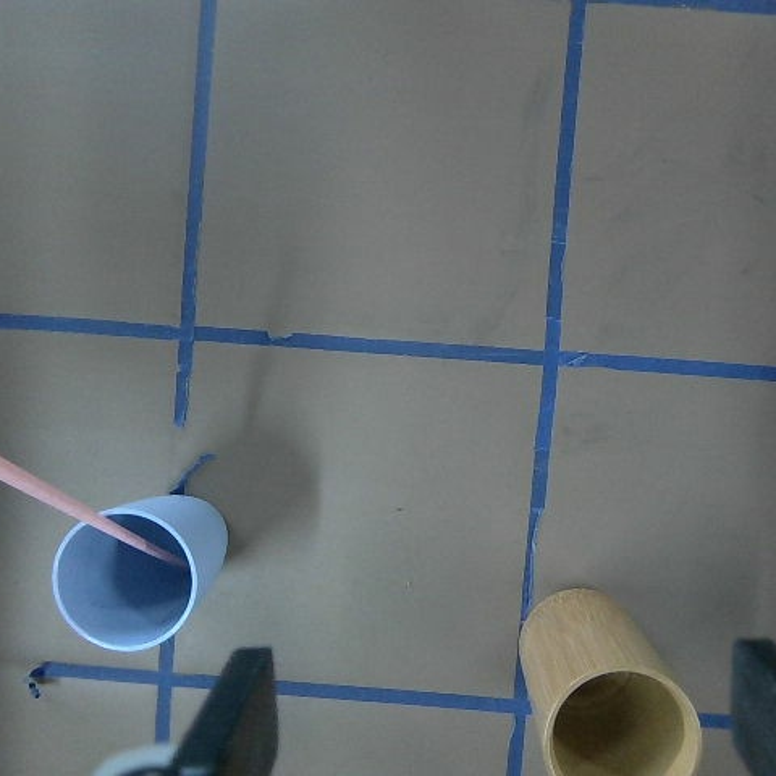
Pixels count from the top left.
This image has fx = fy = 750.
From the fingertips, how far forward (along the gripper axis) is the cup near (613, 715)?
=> about 28.8 cm
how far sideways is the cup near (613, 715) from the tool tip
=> right 9.3 cm
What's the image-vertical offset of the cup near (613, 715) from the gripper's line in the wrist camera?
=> down 17.8 cm
